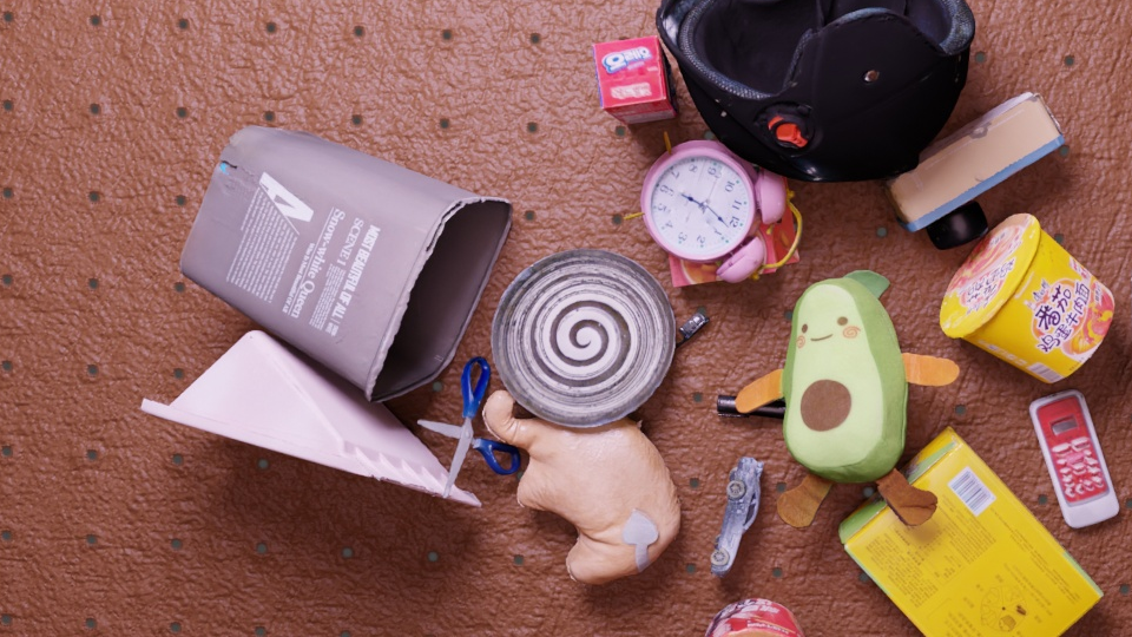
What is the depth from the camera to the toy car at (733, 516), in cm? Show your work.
Edge pixels: (751, 457), (725, 575)
Actual span parallel to the image plane ≈ 12.1 cm
Span in pixels = √((751 − 725)² + (575 − 457)²) = 121 px
Focal length ≈ 1080 px
Distance = focal length × actual span / span in pixels = 1080 × 12.1 / 121 = 108.0 cm
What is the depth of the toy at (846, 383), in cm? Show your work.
Edge pixels: (809, 286), (809, 524)
Actual span parallel to the image plane ≈ 22.7 cm
Span in pixels = 524 − 286 = 238 px
Distance = focal length × actual span / span in pixels = 1080 × 22.7 / 238 = 103.0 cm
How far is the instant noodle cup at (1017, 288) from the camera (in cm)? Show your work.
Edge pixels: (968, 255), (1092, 356)
Actual span parallel to the image plane ≈ 15.0 cm
Span in pixels = √((1092 − 968)² + (356 − 255)²) = 160 px
Distance = focal length × actual span / span in pixels = 1080 × 15.0 / 160 = 101.2 cm
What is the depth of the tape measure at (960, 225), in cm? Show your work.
Edge pixels: (932, 243), (985, 213)
Actual span parallel to the image plane ≈ 5.9 cm
Span in pixels = √((985 − 932)² + (243 − 213)²) = 61 px
Distance = focal length × actual span / span in pixels = 1080 × 5.9 / 61 = 104.5 cm
